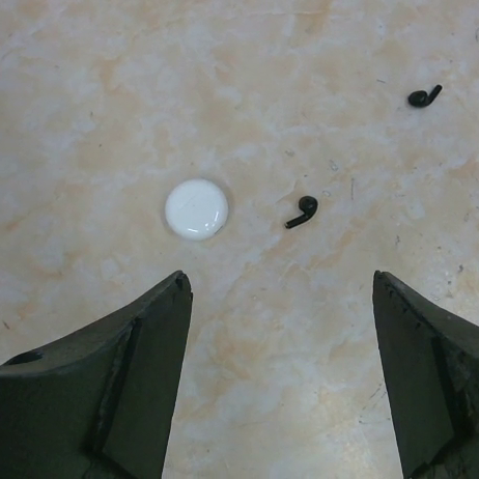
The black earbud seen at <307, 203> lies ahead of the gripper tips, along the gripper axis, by 145 millimeters.
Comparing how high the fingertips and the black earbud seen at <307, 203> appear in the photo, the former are lower.
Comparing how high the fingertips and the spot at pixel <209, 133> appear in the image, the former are lower.
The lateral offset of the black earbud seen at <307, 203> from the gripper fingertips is 19 millimeters to the right.
